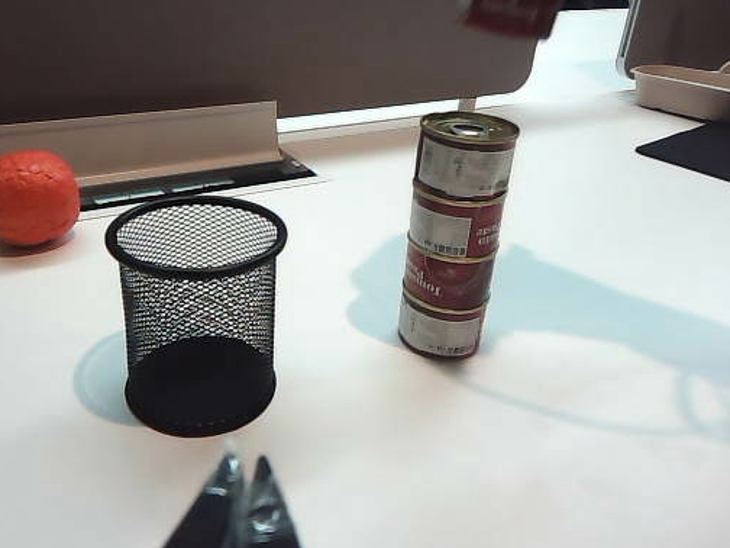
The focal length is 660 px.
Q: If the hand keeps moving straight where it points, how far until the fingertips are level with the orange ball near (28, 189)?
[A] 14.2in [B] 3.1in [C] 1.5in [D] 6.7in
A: A
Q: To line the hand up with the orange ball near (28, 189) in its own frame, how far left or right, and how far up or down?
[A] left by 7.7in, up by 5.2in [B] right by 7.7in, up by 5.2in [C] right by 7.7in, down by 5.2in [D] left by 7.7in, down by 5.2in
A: D
